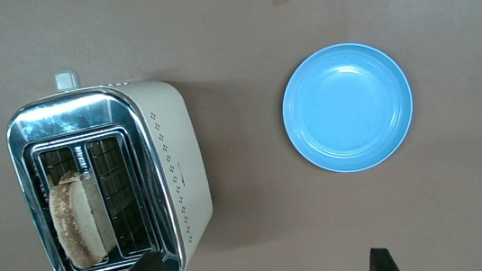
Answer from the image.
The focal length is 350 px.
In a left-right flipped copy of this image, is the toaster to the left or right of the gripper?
right
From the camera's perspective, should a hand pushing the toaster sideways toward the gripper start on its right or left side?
left
